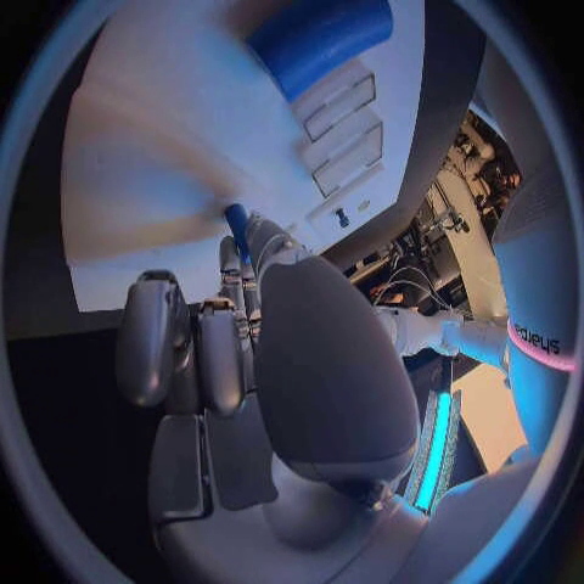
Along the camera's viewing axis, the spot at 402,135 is 12.5 centimeters out.
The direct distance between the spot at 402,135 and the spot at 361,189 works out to 7.5 centimeters.
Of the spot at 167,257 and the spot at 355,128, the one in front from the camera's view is the spot at 355,128.
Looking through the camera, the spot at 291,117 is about 8.7 centimeters away.
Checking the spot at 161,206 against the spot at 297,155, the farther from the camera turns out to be the spot at 297,155.
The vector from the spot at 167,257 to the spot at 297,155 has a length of 14.4 centimeters.
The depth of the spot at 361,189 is 18.4 centimeters.
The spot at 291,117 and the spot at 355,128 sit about 4.8 centimeters from each other.
